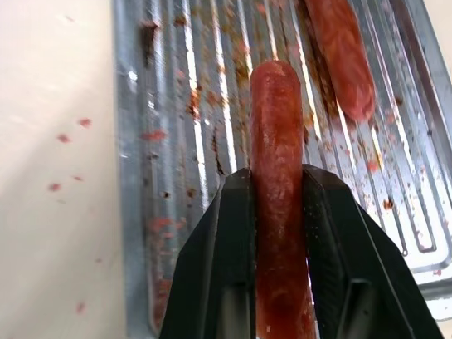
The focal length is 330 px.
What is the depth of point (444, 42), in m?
0.17
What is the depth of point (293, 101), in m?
0.09
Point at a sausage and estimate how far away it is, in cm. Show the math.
Location: (332, 17)
Edge pixels: (317, 39), (357, 27)
Size in the image = √((357 − 317)² + (39 − 27)²) = 42 px
Real size ≈ 2.0 cm
Depth = focal length × real size ÷ size in the image = 330 × 2.0 ÷ 42 = 15.7 cm
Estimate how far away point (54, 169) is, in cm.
13.0
